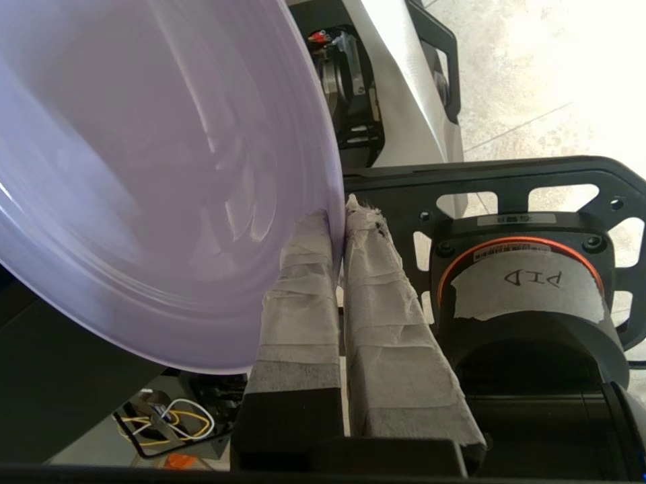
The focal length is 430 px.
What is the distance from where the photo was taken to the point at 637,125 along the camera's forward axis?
880 mm

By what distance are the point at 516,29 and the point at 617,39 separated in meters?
0.172

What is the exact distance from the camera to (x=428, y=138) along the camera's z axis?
2.474 ft

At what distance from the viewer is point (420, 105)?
28.13 inches

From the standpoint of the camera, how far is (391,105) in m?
0.744

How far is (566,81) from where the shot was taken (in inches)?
33.77

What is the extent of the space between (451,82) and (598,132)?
38.6 centimetres

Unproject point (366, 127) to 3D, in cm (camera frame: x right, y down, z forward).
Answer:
(8.1, -22.2, 84.3)

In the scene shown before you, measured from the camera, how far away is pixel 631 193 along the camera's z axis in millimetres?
236

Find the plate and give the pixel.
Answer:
(91,168)

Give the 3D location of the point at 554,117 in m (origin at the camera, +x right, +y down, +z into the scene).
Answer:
(0.472, -0.255, 0.904)

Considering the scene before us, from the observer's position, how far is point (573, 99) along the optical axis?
2.870 ft

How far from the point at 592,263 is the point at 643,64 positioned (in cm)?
78.7

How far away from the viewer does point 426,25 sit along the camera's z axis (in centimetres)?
68.3

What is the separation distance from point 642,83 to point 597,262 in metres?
0.796
